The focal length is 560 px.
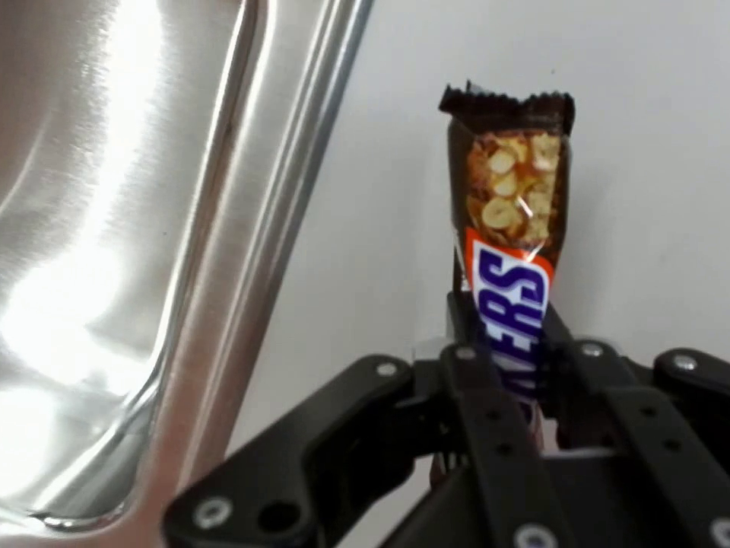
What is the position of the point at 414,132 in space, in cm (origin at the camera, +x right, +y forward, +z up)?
(1.7, 19.6, 5.0)

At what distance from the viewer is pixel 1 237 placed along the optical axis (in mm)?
359

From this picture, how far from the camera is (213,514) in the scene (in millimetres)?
84

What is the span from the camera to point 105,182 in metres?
0.335

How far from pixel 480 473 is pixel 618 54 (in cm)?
15.3

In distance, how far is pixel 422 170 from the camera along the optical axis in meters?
0.200

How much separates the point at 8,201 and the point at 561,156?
0.341m

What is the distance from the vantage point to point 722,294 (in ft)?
0.643

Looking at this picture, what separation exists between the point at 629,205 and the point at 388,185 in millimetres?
85

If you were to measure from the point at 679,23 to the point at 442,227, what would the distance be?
0.100m

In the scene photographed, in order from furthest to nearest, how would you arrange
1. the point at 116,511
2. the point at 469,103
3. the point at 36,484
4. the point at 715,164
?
the point at 36,484
the point at 116,511
the point at 715,164
the point at 469,103

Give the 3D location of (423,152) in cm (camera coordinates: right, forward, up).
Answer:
(2.1, 19.7, 4.3)

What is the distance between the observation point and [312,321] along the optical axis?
0.228 meters

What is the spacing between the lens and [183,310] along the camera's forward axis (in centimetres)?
23.4

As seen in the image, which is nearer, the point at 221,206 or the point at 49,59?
the point at 221,206

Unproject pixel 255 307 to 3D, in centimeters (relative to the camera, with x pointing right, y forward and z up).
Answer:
(-4.3, 22.3, -1.3)

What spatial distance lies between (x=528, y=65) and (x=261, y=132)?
0.094m

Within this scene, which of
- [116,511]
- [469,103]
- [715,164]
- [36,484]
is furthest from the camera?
[36,484]

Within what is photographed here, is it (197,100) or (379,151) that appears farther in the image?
(197,100)

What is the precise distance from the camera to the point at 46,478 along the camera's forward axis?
33.3 cm

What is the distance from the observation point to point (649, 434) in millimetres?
89

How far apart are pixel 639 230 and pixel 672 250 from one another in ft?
0.046

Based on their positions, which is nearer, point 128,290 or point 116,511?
point 116,511
